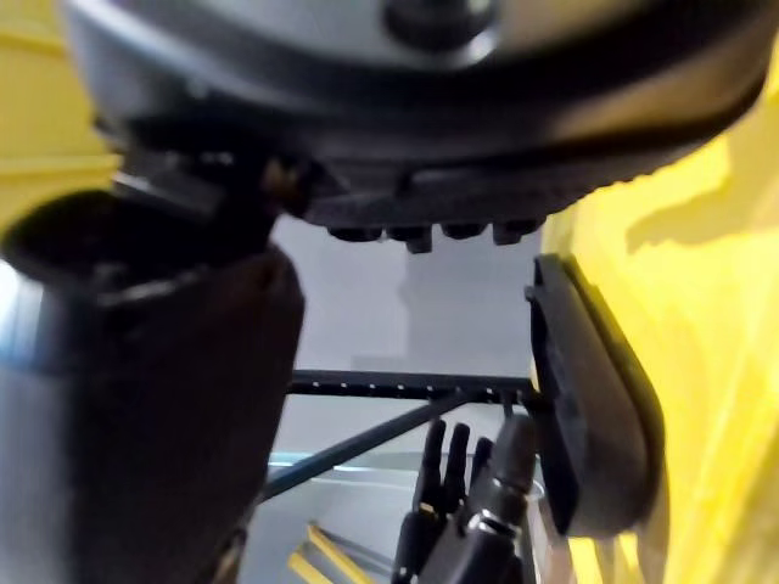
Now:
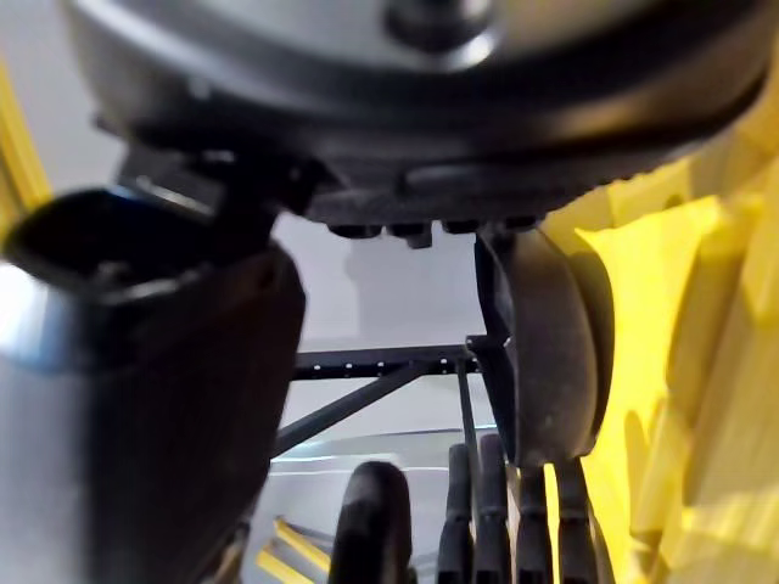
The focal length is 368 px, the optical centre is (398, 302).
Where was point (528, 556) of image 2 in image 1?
out of view
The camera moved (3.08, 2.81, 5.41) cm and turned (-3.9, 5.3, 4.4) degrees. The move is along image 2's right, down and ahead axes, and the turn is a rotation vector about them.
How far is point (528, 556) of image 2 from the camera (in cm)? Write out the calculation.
In image 1: out of view, so can't triangulate
Depth by eye ≈ 14.0 cm
